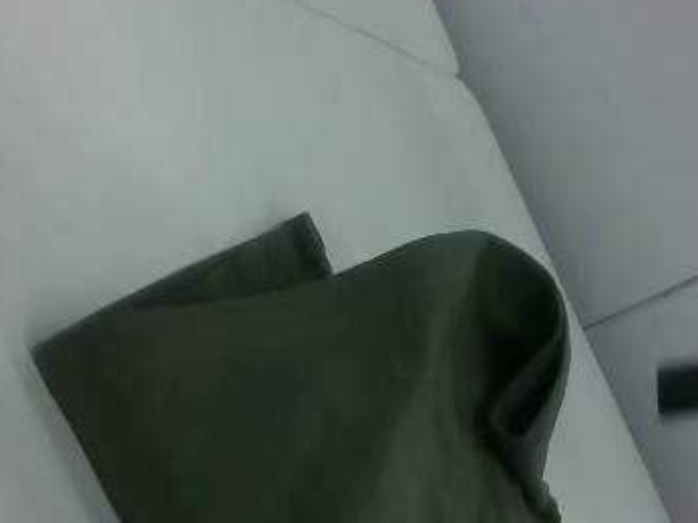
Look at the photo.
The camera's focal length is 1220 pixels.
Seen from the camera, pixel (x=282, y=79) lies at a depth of 24.1 inches.
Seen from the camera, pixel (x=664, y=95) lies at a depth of 34.5 inches.
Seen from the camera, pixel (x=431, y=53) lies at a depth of 33.7 inches.
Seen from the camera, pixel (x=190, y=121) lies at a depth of 19.9 inches.
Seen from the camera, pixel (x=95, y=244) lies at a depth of 16.0 inches.
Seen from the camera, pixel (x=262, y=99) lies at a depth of 22.8 inches.
